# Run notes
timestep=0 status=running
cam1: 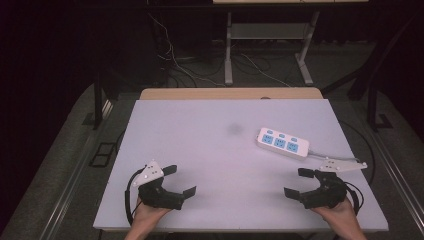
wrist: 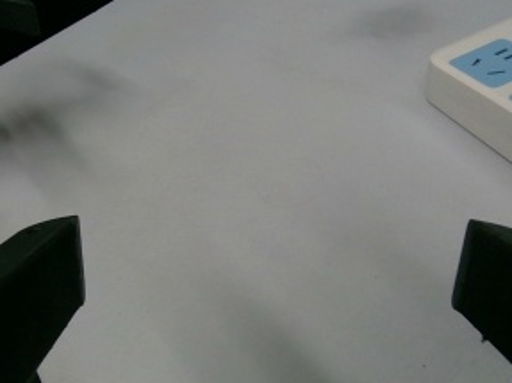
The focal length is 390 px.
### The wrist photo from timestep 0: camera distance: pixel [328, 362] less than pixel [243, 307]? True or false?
true

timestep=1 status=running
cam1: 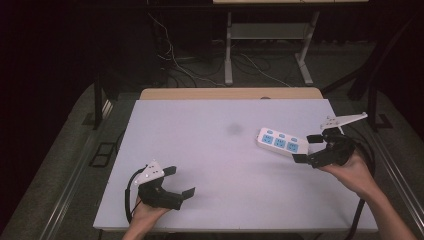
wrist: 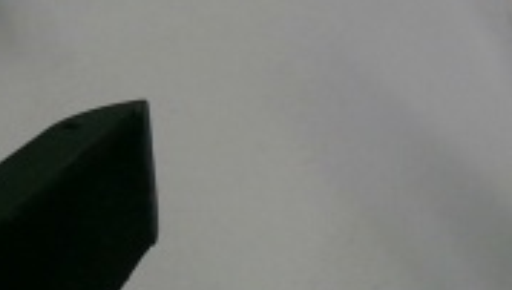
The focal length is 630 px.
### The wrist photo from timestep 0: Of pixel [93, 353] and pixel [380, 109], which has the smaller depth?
pixel [93, 353]

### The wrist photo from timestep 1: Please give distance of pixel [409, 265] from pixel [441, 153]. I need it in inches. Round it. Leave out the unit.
2

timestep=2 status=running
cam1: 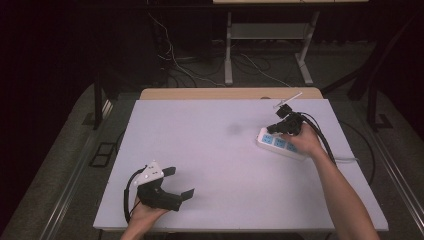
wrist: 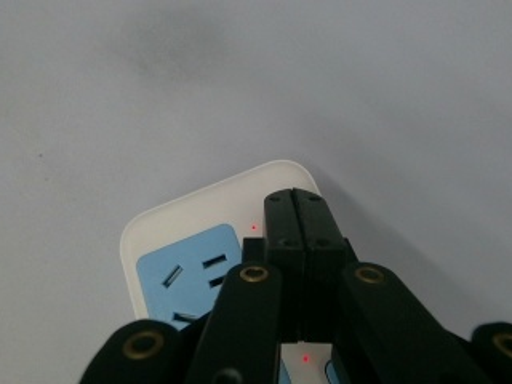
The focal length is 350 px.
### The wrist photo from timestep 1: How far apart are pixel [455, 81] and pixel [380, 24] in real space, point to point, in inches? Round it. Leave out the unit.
2

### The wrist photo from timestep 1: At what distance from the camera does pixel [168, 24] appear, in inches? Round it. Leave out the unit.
12

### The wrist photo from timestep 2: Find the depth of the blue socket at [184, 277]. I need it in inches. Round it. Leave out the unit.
4

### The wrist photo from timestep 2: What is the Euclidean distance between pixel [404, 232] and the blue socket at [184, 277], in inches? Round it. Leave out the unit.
3

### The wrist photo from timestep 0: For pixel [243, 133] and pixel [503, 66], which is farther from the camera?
pixel [243, 133]

